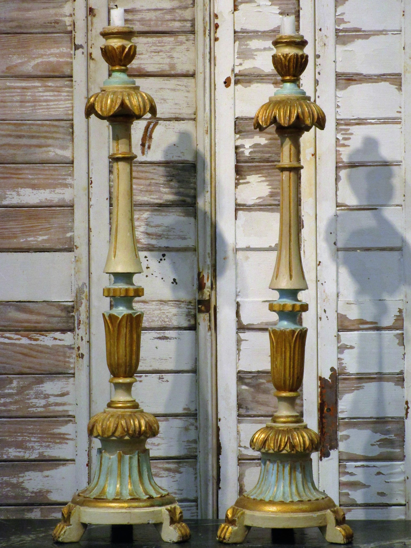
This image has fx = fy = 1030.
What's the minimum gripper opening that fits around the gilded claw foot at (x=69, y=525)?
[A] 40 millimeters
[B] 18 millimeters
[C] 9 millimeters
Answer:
[A] 40 millimeters
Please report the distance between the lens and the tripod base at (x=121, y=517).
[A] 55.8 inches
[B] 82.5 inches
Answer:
[A] 55.8 inches
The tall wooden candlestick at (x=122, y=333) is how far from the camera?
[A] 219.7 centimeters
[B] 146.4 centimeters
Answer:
[B] 146.4 centimeters
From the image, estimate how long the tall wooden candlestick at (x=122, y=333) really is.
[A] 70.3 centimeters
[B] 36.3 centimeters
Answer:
[A] 70.3 centimeters
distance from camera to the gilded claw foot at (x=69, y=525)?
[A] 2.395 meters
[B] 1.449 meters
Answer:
[B] 1.449 meters
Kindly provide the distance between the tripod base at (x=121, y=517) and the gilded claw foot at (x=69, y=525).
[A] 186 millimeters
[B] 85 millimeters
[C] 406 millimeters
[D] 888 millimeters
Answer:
[B] 85 millimeters
